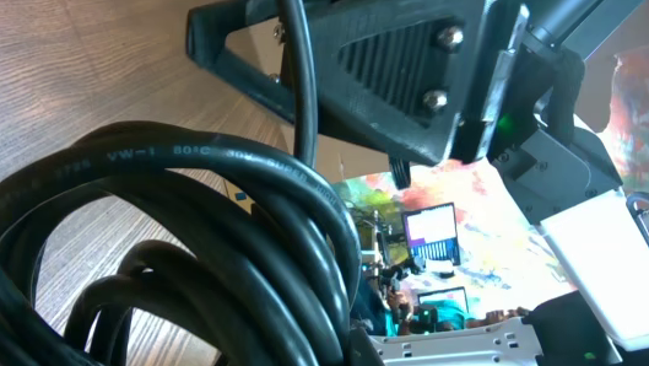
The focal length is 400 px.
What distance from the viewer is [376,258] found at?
241.9cm

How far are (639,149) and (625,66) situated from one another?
0.47 metres

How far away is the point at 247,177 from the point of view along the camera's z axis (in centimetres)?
7.8

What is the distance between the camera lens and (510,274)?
260.7 cm

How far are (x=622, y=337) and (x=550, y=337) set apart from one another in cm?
5.8

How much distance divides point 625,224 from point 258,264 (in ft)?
1.01

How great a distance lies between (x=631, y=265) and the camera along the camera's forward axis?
0.998 feet

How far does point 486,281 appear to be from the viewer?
265.2 centimetres

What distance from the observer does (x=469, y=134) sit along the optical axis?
0.16 meters

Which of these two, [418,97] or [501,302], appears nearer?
[418,97]

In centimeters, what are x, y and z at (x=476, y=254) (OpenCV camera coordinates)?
(98.0, 46.6, 259.8)

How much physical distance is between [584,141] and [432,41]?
0.17 meters

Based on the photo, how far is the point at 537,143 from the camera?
23.6 centimetres

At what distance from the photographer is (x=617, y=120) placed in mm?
2146

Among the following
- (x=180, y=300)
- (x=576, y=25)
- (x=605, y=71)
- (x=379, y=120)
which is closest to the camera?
(x=180, y=300)

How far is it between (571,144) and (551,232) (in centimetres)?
7.7

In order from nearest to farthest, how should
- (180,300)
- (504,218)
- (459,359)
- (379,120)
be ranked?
(180,300)
(379,120)
(459,359)
(504,218)

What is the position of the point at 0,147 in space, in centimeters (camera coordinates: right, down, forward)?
(-21.7, -2.4, 25.5)

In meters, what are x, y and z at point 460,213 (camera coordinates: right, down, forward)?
(0.845, 0.189, 2.513)

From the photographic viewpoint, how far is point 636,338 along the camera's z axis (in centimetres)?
33.8

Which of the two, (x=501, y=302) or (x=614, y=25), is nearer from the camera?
(x=614, y=25)

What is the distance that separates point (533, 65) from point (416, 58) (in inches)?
5.41

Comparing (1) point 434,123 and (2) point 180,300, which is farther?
(1) point 434,123
